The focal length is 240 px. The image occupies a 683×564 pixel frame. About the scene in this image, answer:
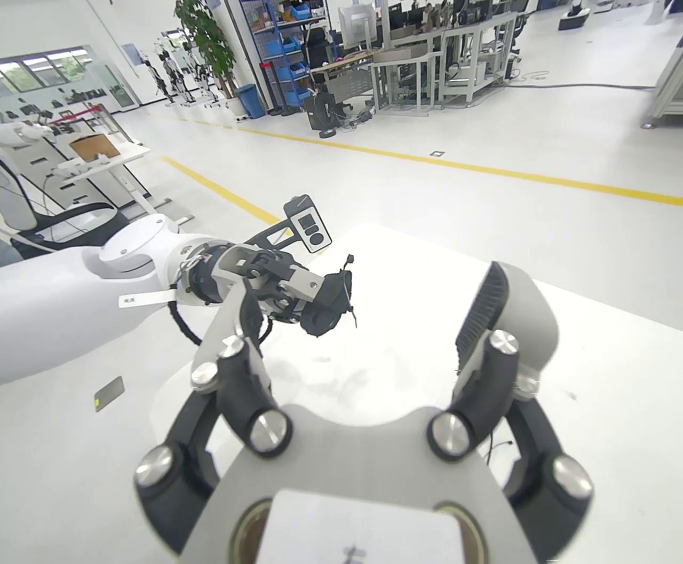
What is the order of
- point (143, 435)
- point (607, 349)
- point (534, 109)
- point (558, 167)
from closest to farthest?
point (607, 349) → point (143, 435) → point (558, 167) → point (534, 109)

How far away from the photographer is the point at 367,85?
383.0 centimetres

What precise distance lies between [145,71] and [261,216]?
233.68 inches

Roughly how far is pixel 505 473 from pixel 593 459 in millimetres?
103

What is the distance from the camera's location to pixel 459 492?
0.159 feet

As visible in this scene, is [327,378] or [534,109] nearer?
[327,378]

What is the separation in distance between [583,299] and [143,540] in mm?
1611

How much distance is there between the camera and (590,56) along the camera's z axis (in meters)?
3.601

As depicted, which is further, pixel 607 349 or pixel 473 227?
pixel 473 227

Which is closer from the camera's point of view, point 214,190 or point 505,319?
point 505,319

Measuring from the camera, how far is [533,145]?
2.233 meters

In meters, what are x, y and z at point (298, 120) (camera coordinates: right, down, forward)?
(-1.161, -2.606, 4.328)

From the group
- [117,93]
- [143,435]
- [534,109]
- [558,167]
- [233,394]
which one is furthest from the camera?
[117,93]

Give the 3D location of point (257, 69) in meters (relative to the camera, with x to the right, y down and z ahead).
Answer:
(-1.943, -3.628, 4.437)

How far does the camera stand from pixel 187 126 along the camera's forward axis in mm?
5189

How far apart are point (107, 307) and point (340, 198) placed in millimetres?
2069

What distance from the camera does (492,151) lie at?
2.296 metres

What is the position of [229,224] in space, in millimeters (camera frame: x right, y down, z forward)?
(-1230, -363, 2199)

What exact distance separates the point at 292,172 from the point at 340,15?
235.2 cm

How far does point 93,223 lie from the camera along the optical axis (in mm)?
1975

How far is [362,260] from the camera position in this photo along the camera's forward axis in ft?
1.878

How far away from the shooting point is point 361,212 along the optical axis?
197.3 centimetres

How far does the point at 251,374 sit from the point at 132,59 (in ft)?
25.992
